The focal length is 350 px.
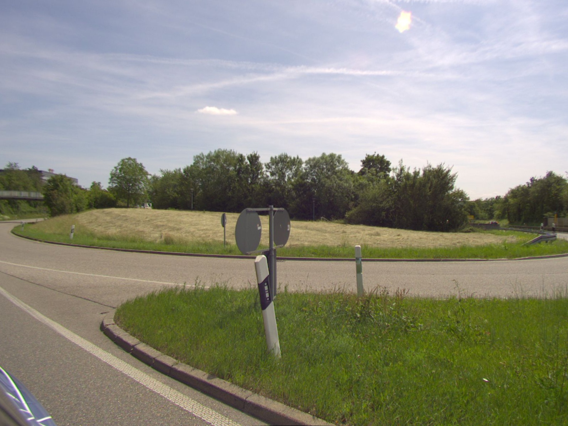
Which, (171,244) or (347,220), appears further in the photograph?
(347,220)

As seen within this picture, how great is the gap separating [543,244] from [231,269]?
15248mm

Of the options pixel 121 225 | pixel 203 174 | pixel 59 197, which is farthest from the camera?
pixel 203 174

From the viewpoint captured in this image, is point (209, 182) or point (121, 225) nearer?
point (121, 225)

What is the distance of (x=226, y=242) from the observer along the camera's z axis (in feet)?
55.4

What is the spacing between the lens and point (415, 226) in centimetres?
3993

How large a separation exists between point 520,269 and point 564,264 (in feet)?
8.99

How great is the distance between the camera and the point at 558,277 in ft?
30.2

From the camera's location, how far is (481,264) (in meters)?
12.0

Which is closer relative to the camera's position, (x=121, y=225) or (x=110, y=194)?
(x=121, y=225)

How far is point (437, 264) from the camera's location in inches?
464

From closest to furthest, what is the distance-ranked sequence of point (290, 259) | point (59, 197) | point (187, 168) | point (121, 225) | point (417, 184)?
1. point (290, 259)
2. point (121, 225)
3. point (417, 184)
4. point (59, 197)
5. point (187, 168)

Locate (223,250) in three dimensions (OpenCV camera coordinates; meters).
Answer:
(-2.45, 1.46, 14.44)

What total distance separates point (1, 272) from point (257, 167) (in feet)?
171

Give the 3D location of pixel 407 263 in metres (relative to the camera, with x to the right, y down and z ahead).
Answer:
(4.20, 1.68, 11.94)

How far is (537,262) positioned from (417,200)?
2880cm

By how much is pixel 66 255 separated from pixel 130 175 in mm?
61548

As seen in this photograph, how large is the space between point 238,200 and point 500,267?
51.7 meters

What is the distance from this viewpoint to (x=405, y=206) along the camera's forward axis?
40.9 meters

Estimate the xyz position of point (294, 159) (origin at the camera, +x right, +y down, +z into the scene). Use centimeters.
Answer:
(175, -856, 5826)

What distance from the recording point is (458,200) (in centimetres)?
3956

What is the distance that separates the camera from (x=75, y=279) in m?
8.69

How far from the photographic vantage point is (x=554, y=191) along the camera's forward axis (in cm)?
6043
